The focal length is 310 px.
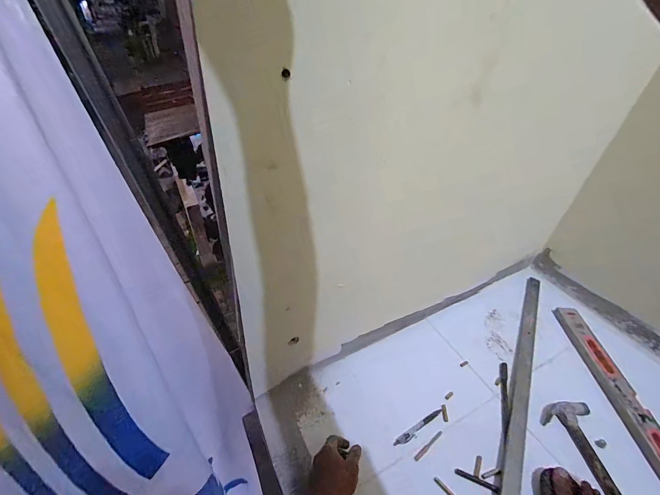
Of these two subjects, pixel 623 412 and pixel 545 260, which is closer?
pixel 623 412

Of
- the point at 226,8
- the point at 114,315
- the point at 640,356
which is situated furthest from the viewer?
the point at 640,356

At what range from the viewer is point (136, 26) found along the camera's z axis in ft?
1.363

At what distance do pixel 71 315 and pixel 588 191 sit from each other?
1301 mm

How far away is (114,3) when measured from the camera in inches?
15.48

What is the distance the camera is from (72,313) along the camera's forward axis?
455 millimetres

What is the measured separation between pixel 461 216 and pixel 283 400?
0.693 m

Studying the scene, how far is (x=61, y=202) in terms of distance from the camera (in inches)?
16.63

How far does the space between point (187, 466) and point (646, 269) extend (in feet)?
4.677

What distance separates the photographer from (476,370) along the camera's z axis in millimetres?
829

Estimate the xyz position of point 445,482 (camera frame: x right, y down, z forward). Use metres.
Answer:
(0.233, 0.473, 0.621)

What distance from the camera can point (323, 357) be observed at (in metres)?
0.769

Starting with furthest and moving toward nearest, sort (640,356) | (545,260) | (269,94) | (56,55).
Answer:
(545,260)
(640,356)
(56,55)
(269,94)

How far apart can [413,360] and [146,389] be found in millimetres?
639

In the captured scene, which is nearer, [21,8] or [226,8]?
[226,8]

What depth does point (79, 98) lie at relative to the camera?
0.433m

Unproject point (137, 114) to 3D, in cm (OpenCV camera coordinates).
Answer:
(-29.0, -20.1, 46.7)

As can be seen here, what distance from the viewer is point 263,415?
0.686 meters

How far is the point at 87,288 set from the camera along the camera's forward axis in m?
0.470

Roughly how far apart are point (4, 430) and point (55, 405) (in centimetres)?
9.5

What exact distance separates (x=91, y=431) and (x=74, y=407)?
75 mm

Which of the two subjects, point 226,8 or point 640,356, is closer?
point 226,8

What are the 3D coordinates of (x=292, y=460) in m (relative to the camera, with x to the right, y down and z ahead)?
(-0.078, 0.443, 0.641)
